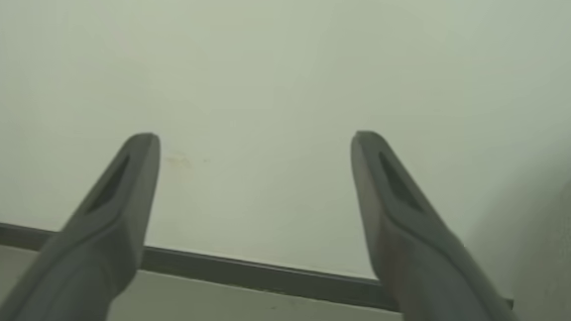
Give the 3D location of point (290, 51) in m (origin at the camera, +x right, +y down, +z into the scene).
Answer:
(0.006, -0.104, 0.455)

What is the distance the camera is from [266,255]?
64.3 centimetres

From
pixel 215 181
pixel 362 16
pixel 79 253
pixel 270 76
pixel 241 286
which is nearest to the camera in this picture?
pixel 79 253

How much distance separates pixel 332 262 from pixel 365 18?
0.320 m

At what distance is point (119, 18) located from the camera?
48.7 cm

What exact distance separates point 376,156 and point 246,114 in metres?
0.417

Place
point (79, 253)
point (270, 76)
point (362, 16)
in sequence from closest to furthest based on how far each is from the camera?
point (79, 253), point (362, 16), point (270, 76)

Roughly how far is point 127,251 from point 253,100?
418 mm

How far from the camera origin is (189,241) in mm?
669

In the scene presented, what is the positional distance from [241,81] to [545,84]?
0.277 m

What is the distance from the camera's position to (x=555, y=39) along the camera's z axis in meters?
0.381

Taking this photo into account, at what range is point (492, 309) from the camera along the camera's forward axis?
0.073 m

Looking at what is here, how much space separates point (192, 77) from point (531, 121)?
12.92 inches

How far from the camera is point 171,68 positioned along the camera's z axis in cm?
50.7

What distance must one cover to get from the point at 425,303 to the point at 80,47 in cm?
53.3

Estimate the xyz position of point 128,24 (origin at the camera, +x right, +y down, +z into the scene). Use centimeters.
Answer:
(-16.1, -14.0, 48.8)

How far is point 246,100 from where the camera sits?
504 mm

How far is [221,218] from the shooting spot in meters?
0.624

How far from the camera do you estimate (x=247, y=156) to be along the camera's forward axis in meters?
0.550

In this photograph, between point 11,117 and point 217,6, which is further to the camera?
point 11,117

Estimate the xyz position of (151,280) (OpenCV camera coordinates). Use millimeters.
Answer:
(-195, 174, 710)

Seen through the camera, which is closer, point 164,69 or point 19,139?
point 164,69

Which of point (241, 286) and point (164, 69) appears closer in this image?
point (164, 69)
